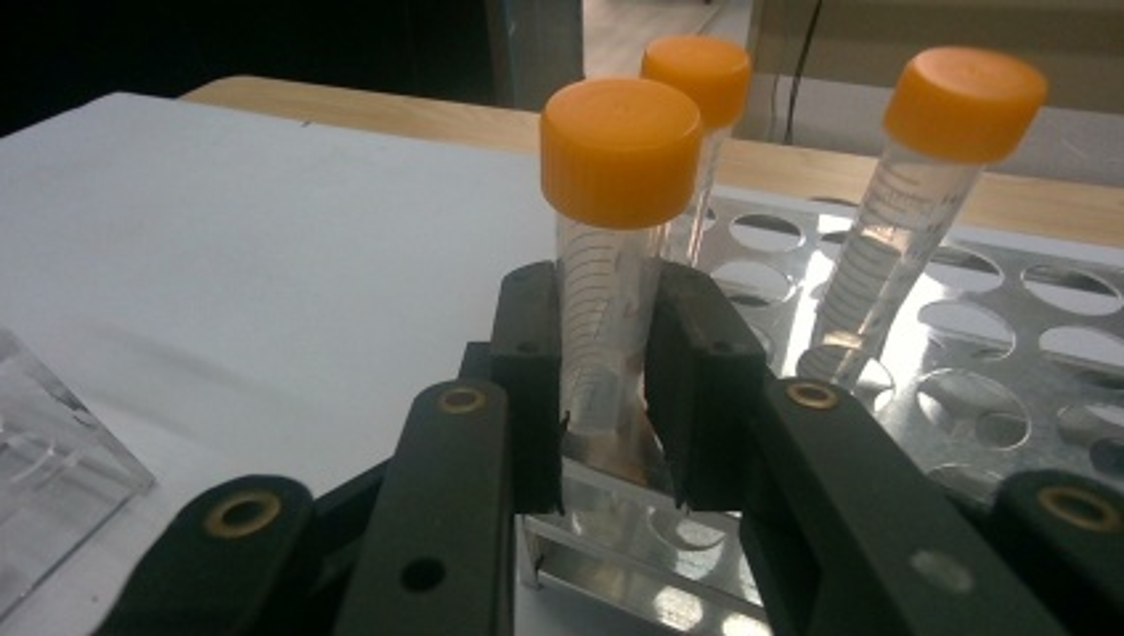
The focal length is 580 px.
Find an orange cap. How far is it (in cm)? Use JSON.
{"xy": [968, 94], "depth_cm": 8.8}
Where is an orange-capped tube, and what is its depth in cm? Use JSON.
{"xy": [618, 125], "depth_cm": 6.2}
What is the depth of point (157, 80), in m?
1.00
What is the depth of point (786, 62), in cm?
131.5
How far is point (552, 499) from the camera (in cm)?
8.0
